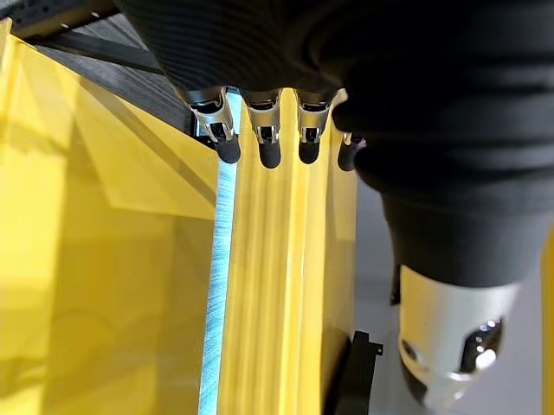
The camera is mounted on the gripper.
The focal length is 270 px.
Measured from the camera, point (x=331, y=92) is 11.3 centimeters away.
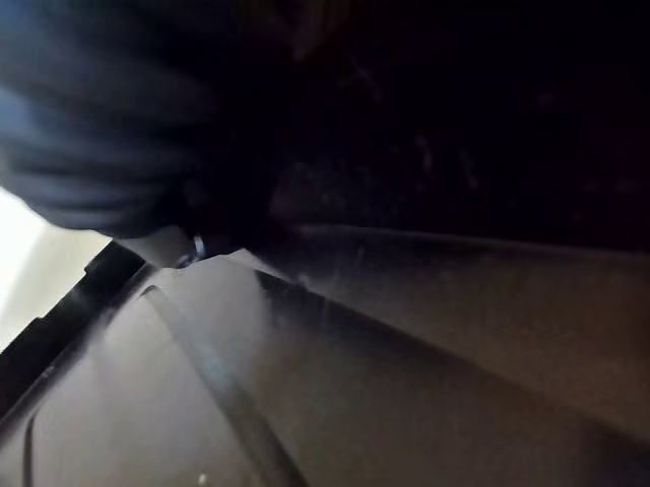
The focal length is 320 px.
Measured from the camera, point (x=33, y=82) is 5.3 centimeters away.
